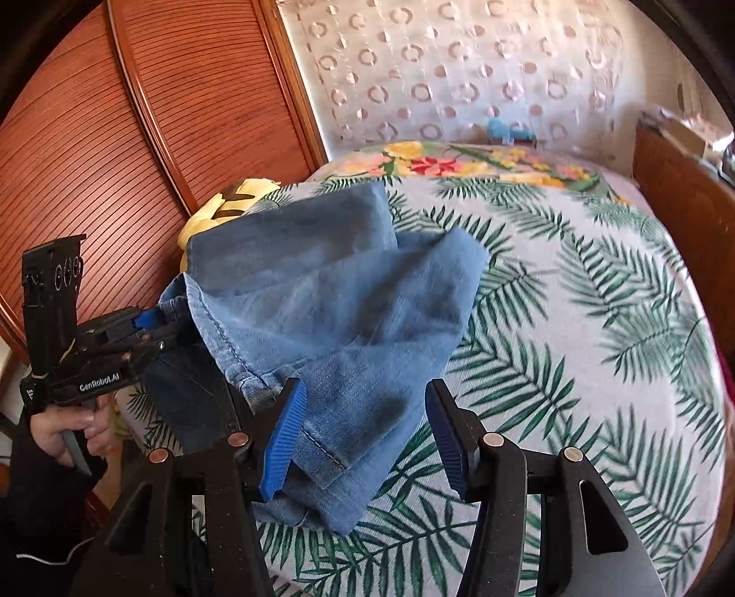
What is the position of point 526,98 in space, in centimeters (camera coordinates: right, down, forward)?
(103.9, -140.0, 121.3)

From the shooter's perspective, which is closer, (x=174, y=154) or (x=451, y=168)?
(x=174, y=154)

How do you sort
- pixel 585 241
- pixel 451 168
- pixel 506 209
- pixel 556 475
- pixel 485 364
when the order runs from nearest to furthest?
1. pixel 556 475
2. pixel 485 364
3. pixel 585 241
4. pixel 506 209
5. pixel 451 168

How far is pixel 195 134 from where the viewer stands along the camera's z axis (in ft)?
2.21

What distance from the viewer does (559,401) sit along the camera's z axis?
6.45 inches

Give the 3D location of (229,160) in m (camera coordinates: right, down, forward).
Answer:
(-0.473, -0.554, 0.827)

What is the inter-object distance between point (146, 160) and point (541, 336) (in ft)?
3.15

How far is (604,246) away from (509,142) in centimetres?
163.9

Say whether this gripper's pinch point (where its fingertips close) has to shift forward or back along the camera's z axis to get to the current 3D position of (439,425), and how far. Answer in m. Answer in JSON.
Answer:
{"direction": "back", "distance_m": 0.031}

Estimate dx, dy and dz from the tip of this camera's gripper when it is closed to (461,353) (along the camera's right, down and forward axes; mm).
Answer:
(74, -8, 82)

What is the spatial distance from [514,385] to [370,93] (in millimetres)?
2156

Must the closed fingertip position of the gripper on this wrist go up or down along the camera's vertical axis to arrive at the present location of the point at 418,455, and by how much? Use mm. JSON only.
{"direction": "down", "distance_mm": 53}

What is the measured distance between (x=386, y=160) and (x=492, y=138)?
0.94 meters

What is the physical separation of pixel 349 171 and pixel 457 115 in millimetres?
1101

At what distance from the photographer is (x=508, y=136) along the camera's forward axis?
1.40m

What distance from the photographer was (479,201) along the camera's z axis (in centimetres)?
35.5

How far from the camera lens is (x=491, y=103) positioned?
1356 mm

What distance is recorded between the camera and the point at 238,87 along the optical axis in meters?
0.74

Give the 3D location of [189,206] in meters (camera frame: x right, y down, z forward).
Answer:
(-0.540, -0.342, 0.724)

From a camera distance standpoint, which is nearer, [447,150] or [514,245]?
[514,245]

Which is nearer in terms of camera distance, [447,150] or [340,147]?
[447,150]

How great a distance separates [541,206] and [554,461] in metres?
0.38

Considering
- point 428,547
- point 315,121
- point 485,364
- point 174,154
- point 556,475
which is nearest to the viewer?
point 556,475

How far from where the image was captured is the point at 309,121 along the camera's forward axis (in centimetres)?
114.0

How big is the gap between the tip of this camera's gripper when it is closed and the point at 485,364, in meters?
0.12

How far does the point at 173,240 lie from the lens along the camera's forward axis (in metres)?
0.71

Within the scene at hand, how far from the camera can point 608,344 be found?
176 mm
